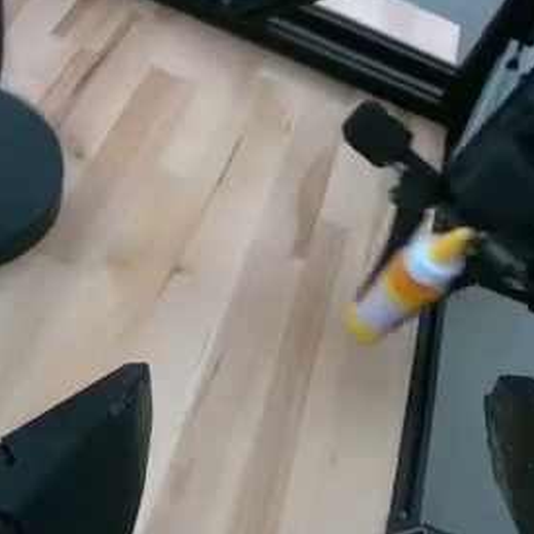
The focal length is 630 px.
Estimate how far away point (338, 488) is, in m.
0.40
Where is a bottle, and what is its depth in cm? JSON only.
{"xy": [416, 277], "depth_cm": 35.7}
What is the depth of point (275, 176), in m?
0.52
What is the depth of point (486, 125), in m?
0.37
